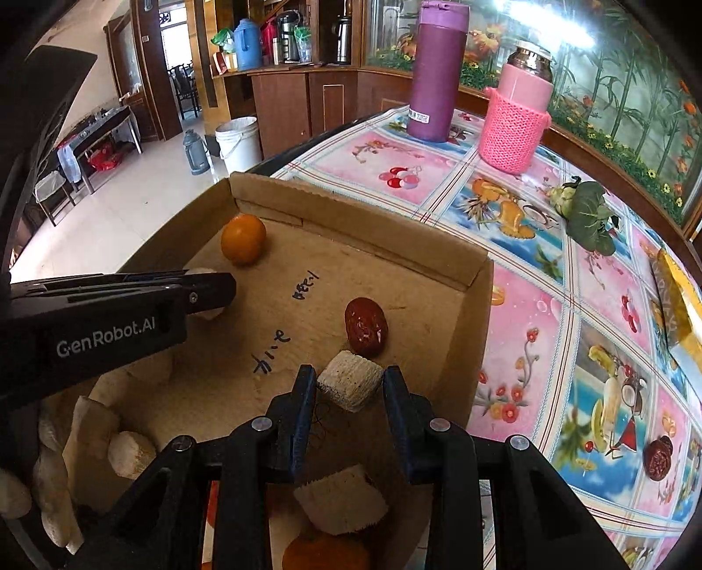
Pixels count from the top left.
does the camera sit more than 5 cm from the red date @ 364,326
a: Yes
b: No
a
The surface at 335,132 farther than the surface at 242,263 by?
a: 12.7 cm
b: 33.7 cm
c: 20.7 cm
a
What distance separates the surface at 320,441 from the camera?
a: 28.4 cm
b: 18.2 cm
c: 11.6 cm
c
Distance of the surface at 295,134 relative to the red date @ 364,326?
a: 245.4 cm
b: 665.4 cm
c: 404.1 cm
d: 149.0 cm
d
